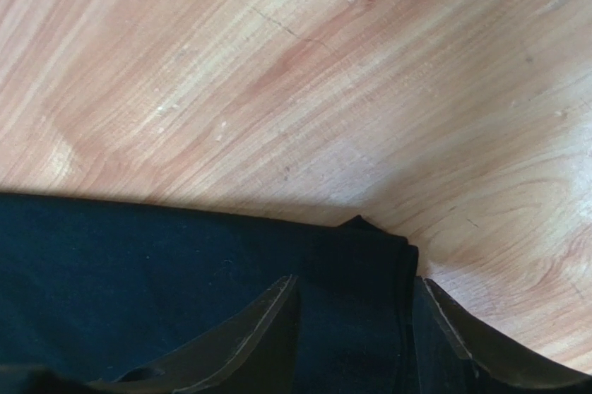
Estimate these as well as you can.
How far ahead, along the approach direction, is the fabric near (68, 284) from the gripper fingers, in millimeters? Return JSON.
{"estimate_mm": 43}
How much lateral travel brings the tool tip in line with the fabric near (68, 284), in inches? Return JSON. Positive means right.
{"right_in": -5.7}
